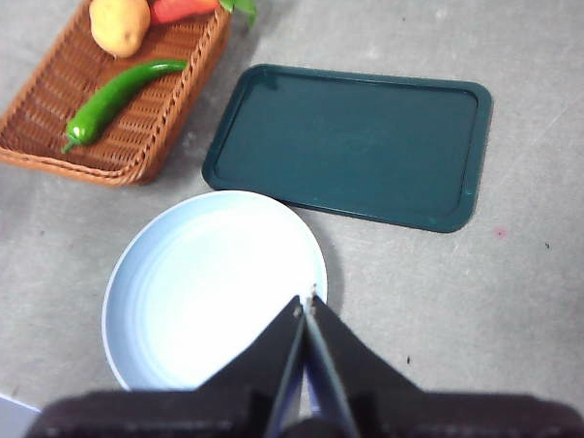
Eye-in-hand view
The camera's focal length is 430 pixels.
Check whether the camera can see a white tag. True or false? False.
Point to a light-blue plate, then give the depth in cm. (187,311), 39.6 centimeters
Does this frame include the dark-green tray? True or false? True.
